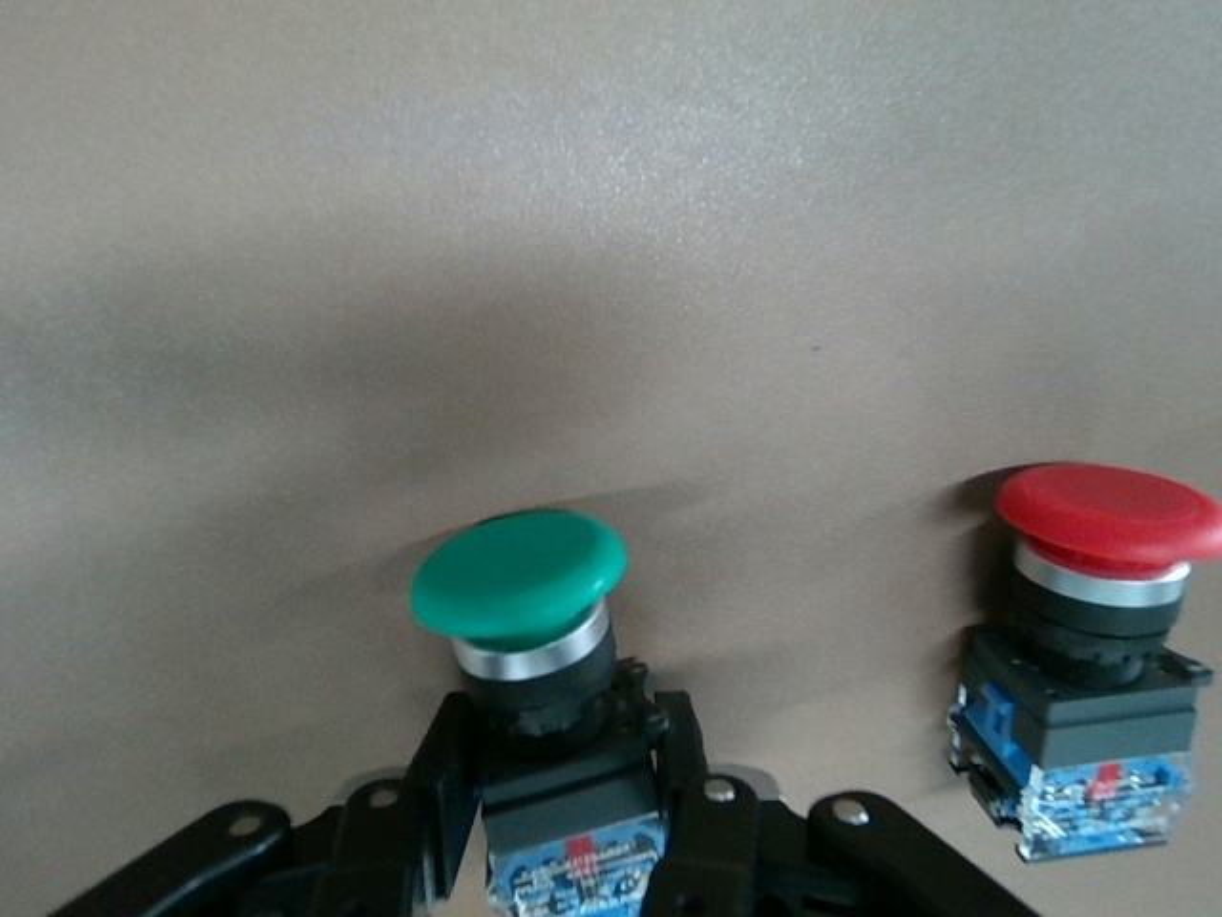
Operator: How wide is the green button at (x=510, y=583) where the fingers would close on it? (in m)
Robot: 0.037m.
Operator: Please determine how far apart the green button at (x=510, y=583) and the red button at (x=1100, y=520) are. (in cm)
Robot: 10.7cm.
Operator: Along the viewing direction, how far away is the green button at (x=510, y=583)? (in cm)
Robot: 12.5cm.
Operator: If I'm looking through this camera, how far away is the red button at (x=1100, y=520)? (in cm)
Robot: 13.3cm.
